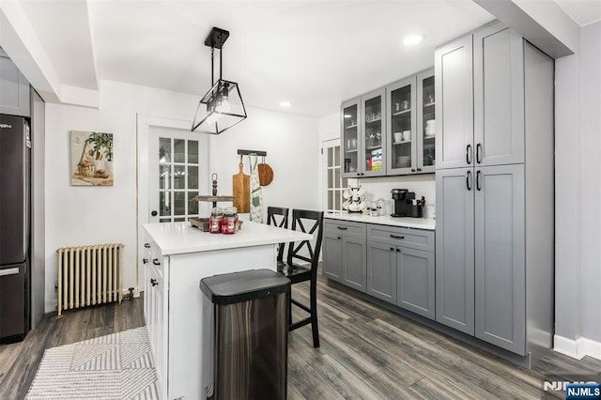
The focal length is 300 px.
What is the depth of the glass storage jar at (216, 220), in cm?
210.2
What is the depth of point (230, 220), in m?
2.088
